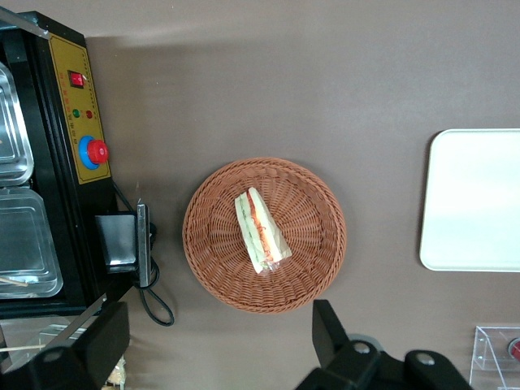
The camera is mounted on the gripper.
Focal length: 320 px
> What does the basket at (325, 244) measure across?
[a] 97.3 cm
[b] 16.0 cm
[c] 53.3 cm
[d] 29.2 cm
[d] 29.2 cm
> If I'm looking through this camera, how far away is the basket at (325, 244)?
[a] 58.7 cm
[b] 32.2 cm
[a] 58.7 cm
